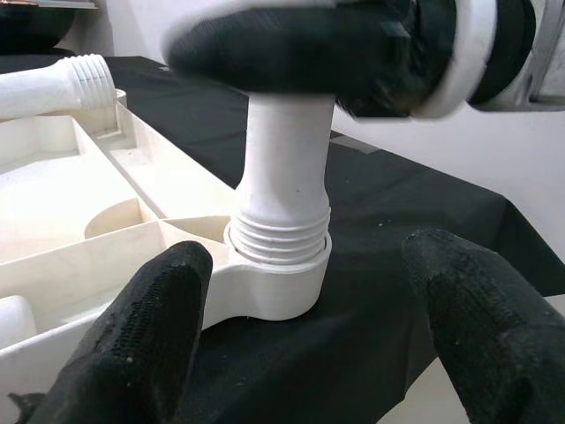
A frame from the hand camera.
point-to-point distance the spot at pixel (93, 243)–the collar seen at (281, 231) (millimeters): 105
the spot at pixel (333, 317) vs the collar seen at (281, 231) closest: collar seen at (281, 231)
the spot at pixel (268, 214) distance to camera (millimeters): 174
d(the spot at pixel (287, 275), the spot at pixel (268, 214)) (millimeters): 33
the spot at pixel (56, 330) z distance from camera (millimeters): 133
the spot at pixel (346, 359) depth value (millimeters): 207
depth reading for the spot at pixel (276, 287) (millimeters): 187
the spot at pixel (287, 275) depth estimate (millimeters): 180
